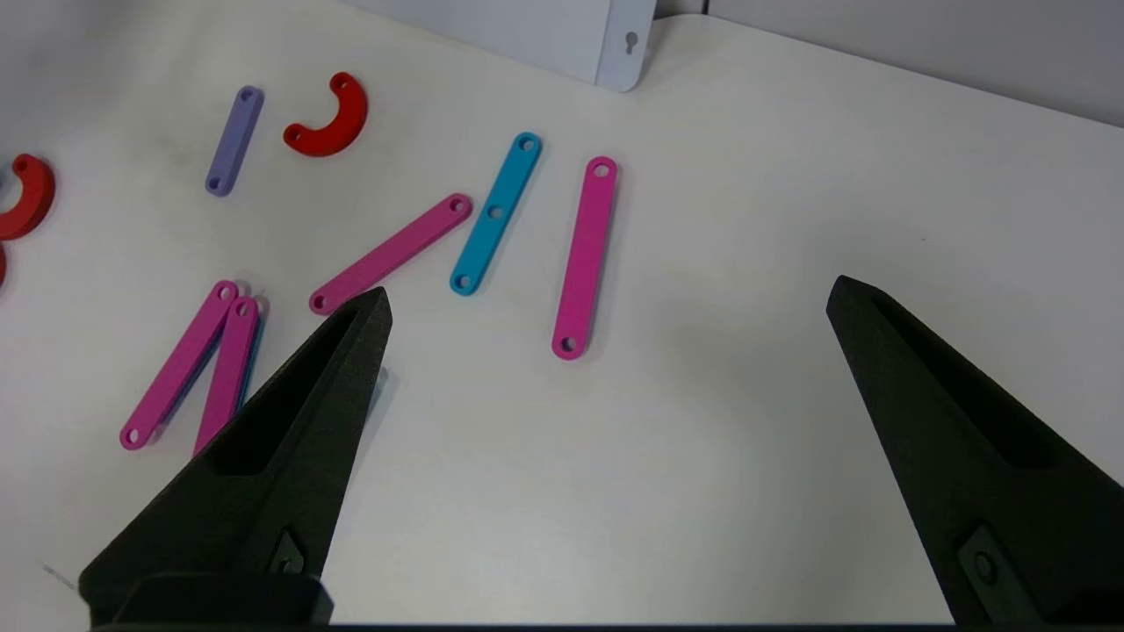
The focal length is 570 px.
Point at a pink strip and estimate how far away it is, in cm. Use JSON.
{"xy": [439, 220], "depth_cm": 38.3}
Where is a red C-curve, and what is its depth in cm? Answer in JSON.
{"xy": [321, 141], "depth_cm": 41.1}
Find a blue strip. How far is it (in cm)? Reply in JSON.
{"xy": [524, 152], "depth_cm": 38.3}
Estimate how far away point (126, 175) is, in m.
0.442
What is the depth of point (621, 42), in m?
0.368
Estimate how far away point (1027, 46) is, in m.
0.318
